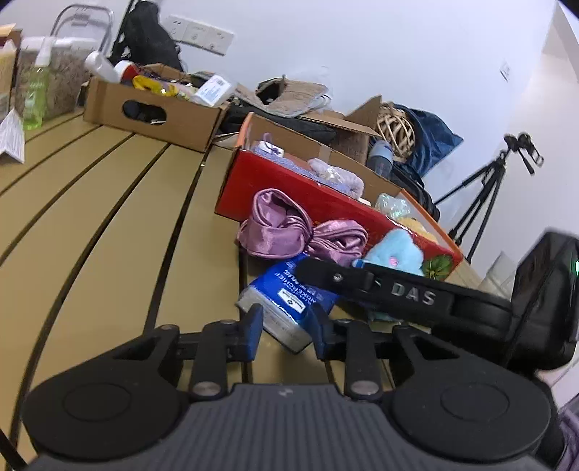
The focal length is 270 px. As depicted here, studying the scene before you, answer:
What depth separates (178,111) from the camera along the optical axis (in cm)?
31.9

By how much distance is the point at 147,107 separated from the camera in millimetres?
311

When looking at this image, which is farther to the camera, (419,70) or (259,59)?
(419,70)

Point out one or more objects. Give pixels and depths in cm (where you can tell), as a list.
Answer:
- blue tissue pack (289, 297): 16.9 cm
- light blue plush toy (394, 251): 21.7 cm
- tripod (495, 176): 84.1 cm
- green spray bottle (34, 97)
- pink satin bow (289, 230): 19.5 cm

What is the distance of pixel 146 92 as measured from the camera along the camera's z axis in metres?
0.290

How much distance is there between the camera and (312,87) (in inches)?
25.26

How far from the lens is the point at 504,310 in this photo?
90 millimetres

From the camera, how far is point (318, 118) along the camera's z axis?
0.533 m

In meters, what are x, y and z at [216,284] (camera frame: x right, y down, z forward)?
(-0.050, 0.029, 0.188)

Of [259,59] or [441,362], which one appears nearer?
[441,362]

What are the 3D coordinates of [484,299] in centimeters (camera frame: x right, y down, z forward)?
(8.9, 2.5, 9.6)

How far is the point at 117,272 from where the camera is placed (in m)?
0.152

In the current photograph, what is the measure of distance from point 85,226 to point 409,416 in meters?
0.220

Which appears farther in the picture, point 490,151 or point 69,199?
point 490,151

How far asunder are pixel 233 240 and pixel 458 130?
1.278 metres

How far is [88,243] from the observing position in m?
0.155

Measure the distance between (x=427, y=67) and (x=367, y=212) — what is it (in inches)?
40.70

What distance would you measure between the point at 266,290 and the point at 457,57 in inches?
51.35
